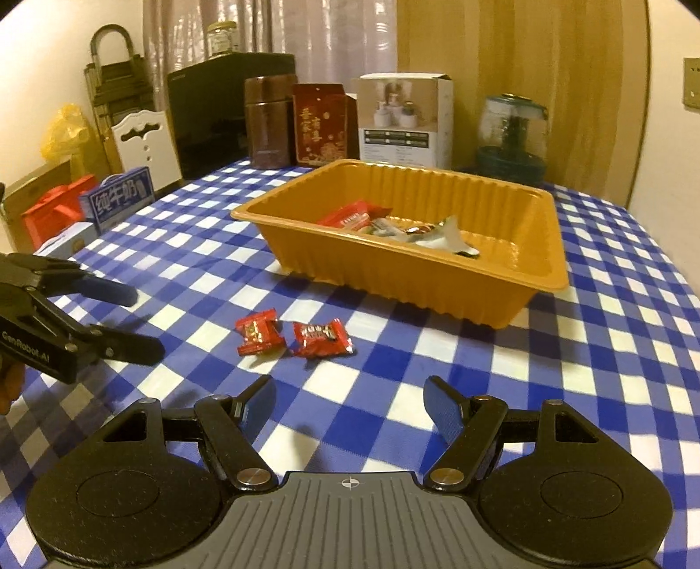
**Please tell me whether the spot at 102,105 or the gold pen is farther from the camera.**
I'd need a view that shows the gold pen, and this one doesn't.

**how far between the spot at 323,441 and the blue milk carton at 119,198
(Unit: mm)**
948 mm

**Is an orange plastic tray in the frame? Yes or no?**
yes

